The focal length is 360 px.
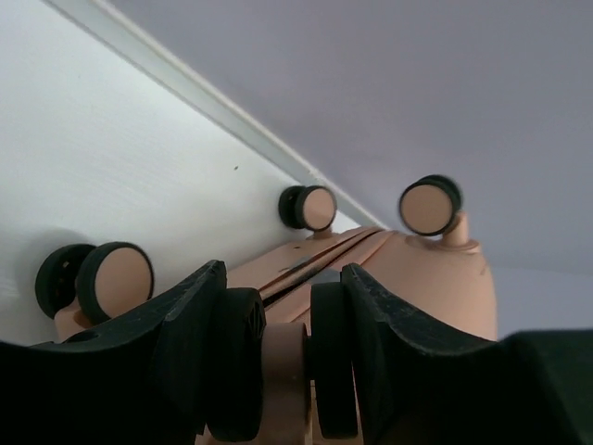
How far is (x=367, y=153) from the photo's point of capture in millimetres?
442

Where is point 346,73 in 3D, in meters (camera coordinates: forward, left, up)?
(0.309, -0.040, 0.129)

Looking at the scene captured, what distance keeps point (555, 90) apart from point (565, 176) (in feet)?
0.539

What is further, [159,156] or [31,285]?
[159,156]

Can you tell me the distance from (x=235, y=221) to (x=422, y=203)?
0.191 m

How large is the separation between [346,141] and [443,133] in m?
0.108

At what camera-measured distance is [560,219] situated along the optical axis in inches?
20.35

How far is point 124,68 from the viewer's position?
285 mm

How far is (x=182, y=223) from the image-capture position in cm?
33.0

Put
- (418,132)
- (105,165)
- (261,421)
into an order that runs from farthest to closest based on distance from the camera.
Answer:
(418,132) > (105,165) > (261,421)

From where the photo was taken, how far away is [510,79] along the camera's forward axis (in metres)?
0.278

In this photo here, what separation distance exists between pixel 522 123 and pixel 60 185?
0.383m

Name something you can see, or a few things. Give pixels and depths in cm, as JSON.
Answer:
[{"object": "raised rail", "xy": [185, 88], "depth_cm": 33.4}, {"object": "caster wheel", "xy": [283, 371], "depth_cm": 10.8}]

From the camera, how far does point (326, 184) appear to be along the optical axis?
542 mm

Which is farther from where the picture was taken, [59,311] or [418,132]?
[418,132]

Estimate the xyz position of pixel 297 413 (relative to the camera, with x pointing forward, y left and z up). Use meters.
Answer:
(0.106, 0.001, -0.056)

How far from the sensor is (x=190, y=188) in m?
0.336

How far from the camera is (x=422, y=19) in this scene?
0.792ft
